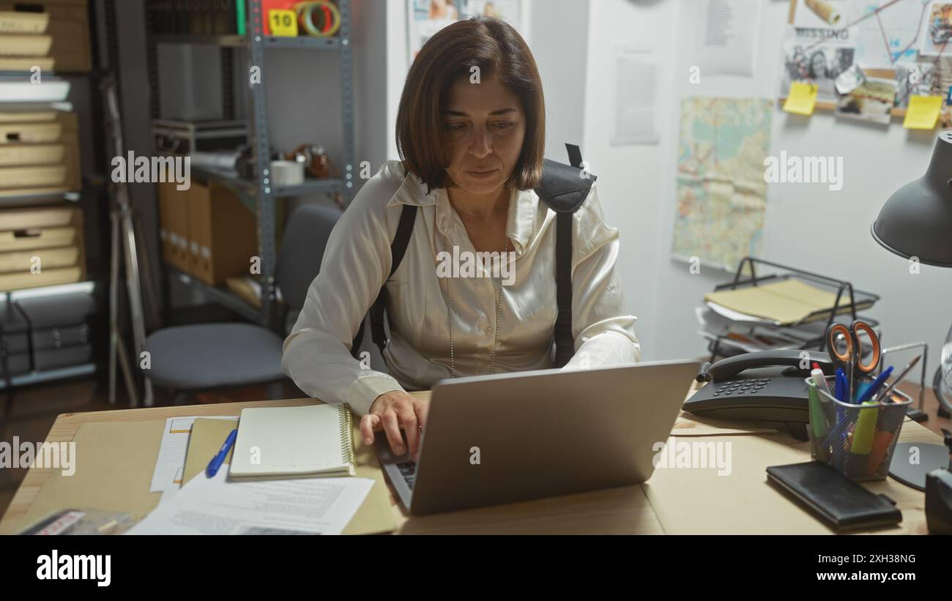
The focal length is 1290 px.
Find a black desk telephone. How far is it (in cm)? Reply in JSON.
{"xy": [758, 385], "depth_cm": 187.3}
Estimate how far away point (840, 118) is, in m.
2.72
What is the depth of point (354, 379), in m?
1.89
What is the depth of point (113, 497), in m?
1.61
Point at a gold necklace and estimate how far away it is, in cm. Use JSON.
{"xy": [450, 314], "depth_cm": 212.8}
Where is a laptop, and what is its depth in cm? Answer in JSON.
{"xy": [538, 435], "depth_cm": 157.5}
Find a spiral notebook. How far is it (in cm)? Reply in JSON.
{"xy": [294, 443], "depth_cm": 174.1}
